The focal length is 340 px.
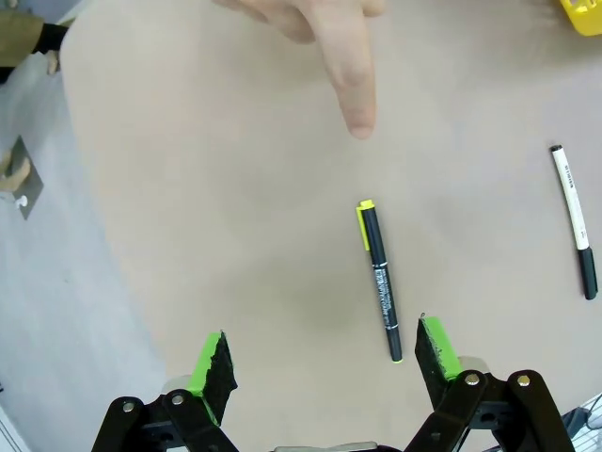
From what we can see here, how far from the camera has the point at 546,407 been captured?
73 millimetres

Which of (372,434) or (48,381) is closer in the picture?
(372,434)

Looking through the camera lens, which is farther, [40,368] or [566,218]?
[40,368]

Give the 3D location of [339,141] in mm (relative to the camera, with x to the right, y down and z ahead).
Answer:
(25, -74, 243)

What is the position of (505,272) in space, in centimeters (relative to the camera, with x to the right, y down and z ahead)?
(16.2, 2.5, 24.1)

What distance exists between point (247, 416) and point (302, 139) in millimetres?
266

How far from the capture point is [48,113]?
1203mm

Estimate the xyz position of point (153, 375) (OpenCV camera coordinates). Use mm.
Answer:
(-571, 502, 1129)

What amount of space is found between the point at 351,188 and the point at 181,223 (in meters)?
0.145

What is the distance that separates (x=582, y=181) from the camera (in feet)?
0.699

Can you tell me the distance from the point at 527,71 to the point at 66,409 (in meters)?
2.086

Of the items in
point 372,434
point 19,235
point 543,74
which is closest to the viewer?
point 543,74

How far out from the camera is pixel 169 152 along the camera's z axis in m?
0.266

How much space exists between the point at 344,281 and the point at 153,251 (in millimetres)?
171

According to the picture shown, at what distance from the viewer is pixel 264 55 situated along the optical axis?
237 millimetres

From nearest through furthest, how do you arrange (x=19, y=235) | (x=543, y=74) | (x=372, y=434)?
1. (x=543, y=74)
2. (x=372, y=434)
3. (x=19, y=235)

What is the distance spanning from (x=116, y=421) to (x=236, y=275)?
0.653ft

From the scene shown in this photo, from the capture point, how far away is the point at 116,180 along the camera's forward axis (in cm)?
28.0

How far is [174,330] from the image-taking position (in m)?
0.301

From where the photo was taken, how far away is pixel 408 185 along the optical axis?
241 millimetres

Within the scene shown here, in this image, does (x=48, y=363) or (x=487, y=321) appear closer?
(x=487, y=321)

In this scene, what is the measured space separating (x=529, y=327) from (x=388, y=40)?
26.4cm

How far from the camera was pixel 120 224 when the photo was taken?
0.946 ft
